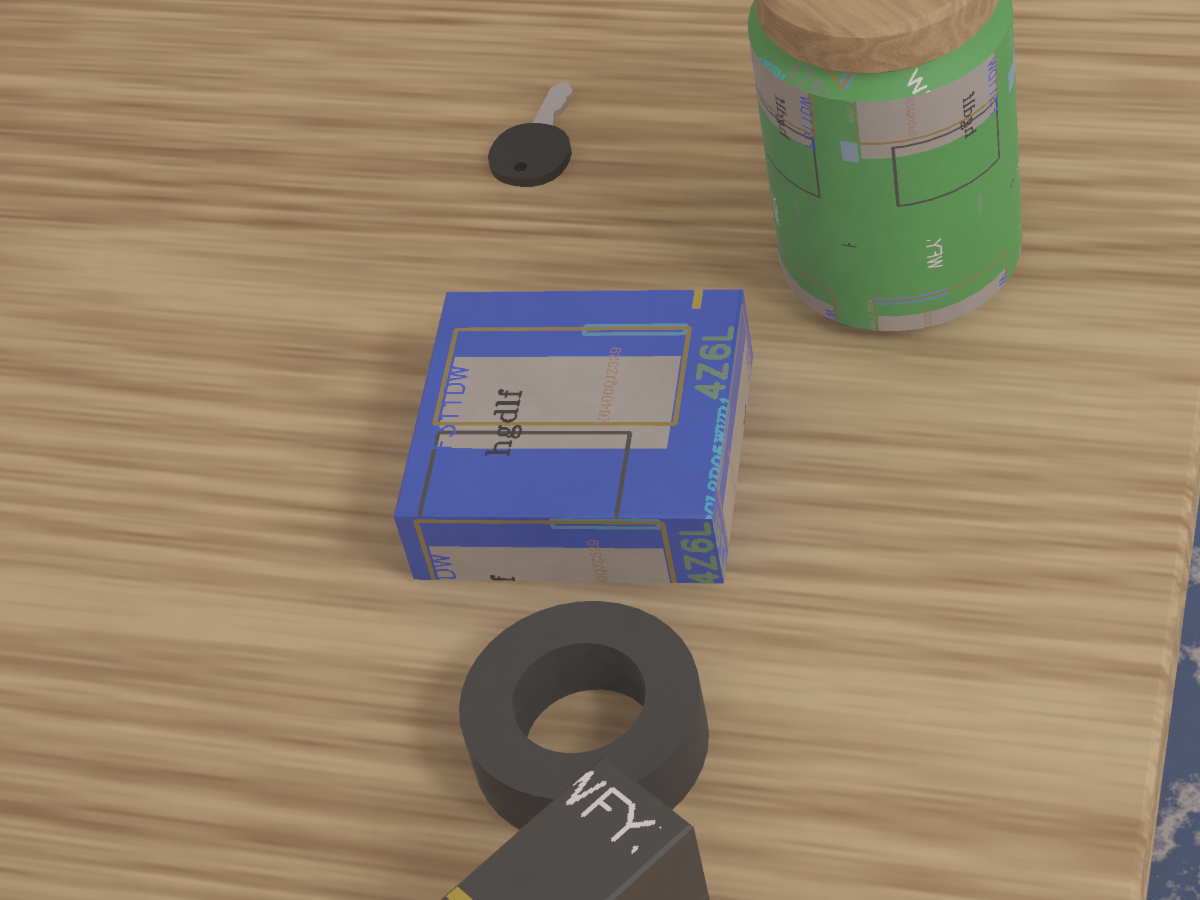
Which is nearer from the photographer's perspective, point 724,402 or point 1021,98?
point 724,402

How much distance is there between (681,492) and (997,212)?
11.7cm

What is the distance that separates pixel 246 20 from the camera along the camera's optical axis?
0.850m

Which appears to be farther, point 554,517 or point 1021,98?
point 1021,98

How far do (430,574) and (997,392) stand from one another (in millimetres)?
156

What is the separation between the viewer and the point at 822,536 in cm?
67.5

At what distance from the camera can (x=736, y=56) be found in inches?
31.62

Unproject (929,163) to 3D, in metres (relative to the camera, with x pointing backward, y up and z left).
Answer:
(-0.666, 0.072, -0.083)

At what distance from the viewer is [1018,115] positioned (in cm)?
76.7

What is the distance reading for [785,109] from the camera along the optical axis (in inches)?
26.29

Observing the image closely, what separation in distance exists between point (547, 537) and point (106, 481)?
0.137m

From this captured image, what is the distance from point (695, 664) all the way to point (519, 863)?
4.02 inches

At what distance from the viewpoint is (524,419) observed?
68.0 centimetres

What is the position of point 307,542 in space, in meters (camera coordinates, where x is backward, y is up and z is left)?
(-0.700, -0.024, 0.077)

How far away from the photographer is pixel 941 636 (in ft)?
2.129

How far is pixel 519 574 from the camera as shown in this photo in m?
0.677

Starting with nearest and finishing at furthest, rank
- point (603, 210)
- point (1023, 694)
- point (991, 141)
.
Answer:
point (1023, 694), point (991, 141), point (603, 210)

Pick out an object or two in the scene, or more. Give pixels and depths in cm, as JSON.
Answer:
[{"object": "box", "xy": [578, 437], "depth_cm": 67.3}]
